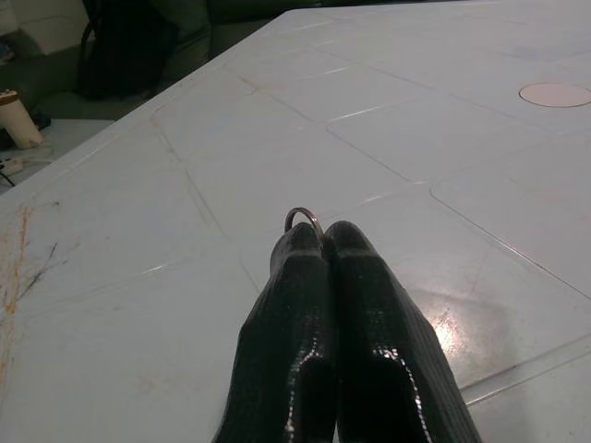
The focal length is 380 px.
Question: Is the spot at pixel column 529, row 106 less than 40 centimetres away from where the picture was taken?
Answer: Yes.

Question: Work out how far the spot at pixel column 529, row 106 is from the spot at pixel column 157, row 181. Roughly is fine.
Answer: About 27 centimetres.

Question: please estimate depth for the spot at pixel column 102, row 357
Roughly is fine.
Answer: About 15 centimetres.

